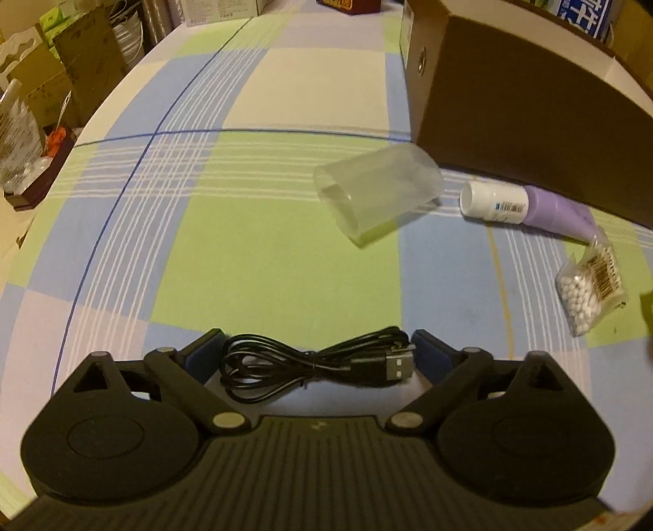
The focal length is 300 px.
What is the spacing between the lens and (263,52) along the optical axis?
310 mm

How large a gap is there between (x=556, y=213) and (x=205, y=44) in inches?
18.39

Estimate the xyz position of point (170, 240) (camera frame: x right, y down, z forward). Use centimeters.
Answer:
(-10.0, -1.3, 18.9)

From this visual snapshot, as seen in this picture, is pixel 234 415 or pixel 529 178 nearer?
pixel 234 415

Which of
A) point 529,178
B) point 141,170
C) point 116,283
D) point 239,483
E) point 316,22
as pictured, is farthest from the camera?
point 316,22

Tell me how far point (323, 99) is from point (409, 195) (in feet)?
0.474

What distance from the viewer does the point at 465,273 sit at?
17.6 centimetres

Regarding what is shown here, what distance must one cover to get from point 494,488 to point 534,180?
24.9 cm

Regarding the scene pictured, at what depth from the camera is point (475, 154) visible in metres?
0.198

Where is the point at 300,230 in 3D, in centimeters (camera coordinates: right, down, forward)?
(-1.2, -1.8, 19.1)

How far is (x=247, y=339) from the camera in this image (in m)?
0.137

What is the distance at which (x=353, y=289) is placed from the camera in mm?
172

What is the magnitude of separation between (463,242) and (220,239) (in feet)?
0.523

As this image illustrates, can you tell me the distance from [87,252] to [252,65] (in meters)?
0.266

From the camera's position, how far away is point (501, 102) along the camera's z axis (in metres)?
0.153

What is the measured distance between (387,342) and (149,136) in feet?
0.892

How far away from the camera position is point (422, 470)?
44 millimetres

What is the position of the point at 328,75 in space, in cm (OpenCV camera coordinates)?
(1.0, -19.3, 27.9)

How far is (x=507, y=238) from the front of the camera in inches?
7.39

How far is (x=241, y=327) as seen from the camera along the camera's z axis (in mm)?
161

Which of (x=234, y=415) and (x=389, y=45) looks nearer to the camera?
(x=234, y=415)

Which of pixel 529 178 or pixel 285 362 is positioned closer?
pixel 285 362

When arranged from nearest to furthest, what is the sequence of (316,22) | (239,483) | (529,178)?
(239,483) → (529,178) → (316,22)
